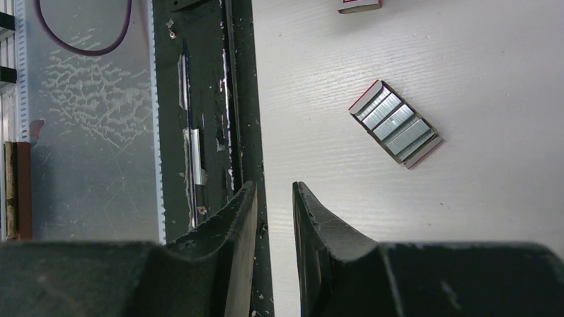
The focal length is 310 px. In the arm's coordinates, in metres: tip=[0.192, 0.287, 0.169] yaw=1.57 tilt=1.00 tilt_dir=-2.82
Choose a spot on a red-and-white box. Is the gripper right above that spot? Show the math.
Red-and-white box: at (365, 2)
Spot straight below the gripper: (350, 175)
Error right in the image: about 0.019 m
Error up in the image: about 0.161 m
Image right, in the arm's axes = (cos(yaw), sin(yaw)) = (cos(1.57), sin(1.57)) = (0.001, 1.000)
Image up, in the arm's axes = (-sin(yaw), cos(yaw)) = (-1.000, 0.001)
Move = error right * image right + error up * image up = 0.019 * (0.001, 1.000) + 0.161 * (-1.000, 0.001) = (-0.161, 0.019) m
Target = tip + move = (0.192, 0.287) + (-0.161, 0.019) = (0.031, 0.306) m
Length of the move = sqrt((-0.161)^2 + 0.019^2) = 0.162 m
Lined up (within 0.02 m)? 0.162 >= 0.02, so no
